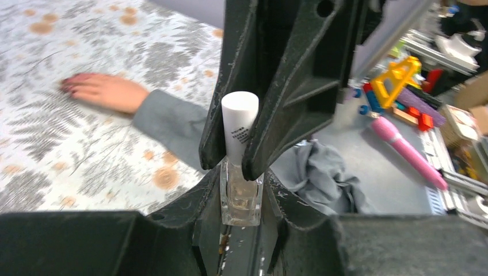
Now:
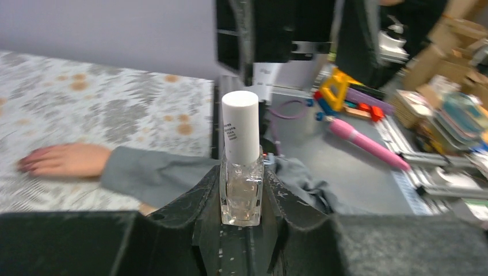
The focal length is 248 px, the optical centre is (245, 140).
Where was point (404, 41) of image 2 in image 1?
[479, 50]
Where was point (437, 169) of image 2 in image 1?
[476, 197]
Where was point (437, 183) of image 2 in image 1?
[473, 211]
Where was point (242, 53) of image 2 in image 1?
moved
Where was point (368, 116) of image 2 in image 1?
[415, 123]
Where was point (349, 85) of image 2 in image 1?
[405, 85]
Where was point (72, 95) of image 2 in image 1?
[121, 27]
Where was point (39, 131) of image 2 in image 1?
[84, 56]
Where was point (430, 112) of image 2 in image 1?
[476, 137]
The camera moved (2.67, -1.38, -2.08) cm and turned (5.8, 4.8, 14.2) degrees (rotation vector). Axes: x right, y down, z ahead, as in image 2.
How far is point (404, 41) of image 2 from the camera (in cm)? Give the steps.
In image 1: (479, 50)
Lens distortion: small
Corrected for the turn = (479, 50) rotated by (-5.8, -4.8, -14.2) degrees = (412, 36)
Parallax in x = 412 - 404 = 8 px, too small to triangulate
Estimated depth ≈ 123.6 cm
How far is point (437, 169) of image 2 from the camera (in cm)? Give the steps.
In image 1: (476, 197)
Lens distortion: small
Corrected for the turn = (476, 197) rotated by (-5.8, -4.8, -14.2) degrees = (453, 165)
Parallax in x = 453 - 437 = 16 px
Pixels from centre = 453 - 245 = 208 px
Depth = (focal length · move right - pixels from centre · move ahead) / parallax = (248 · 2.67 - 208 · (-2.08)) / 16 = (662.16 - (-432.64)) / 16 = 1094.8 / 16 = 68.4 cm
